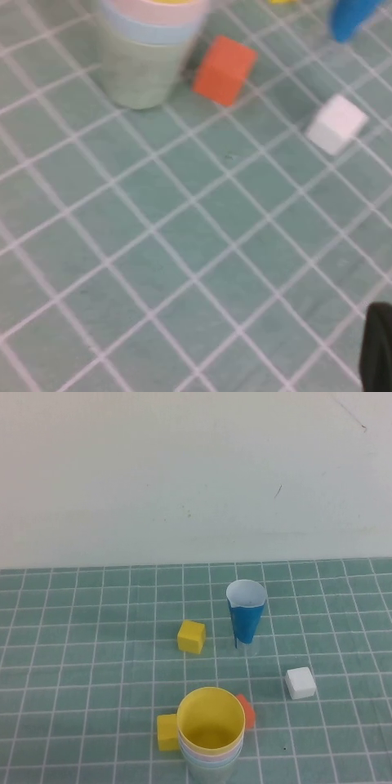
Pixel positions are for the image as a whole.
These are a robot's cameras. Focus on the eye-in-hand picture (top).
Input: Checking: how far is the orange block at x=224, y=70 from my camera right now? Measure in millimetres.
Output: 408 mm
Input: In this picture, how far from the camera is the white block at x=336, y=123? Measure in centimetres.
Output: 40.8 cm
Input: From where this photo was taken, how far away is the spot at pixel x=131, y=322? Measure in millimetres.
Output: 333 mm
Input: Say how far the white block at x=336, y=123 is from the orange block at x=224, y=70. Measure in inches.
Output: 4.0 in
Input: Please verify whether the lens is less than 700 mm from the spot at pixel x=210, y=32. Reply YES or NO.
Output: YES
